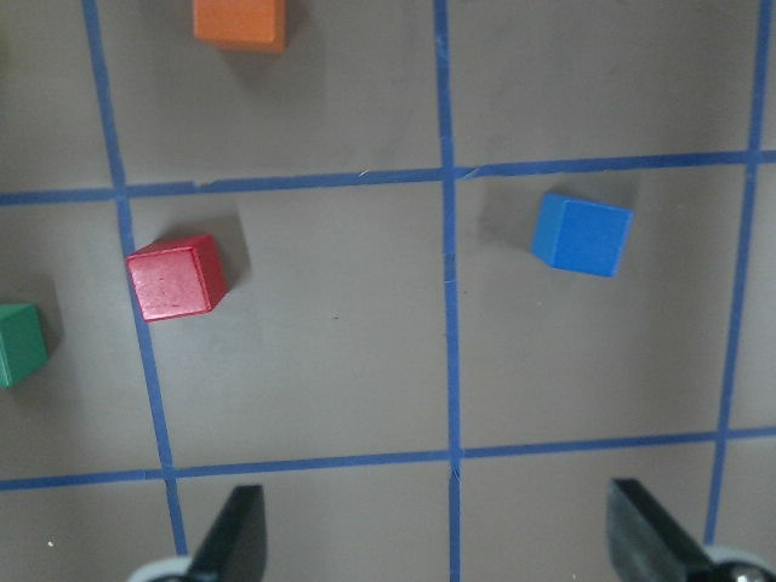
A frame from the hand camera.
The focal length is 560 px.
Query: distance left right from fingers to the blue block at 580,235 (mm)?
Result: 121 millimetres to the right
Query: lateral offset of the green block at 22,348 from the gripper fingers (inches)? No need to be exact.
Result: 11 inches to the left
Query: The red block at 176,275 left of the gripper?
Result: Yes
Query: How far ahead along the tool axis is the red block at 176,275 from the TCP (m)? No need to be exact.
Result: ~0.24 metres
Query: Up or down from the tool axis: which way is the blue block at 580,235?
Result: Up
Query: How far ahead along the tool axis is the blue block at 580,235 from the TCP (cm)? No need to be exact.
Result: ~25 centimetres
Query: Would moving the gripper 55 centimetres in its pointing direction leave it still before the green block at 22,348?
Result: No
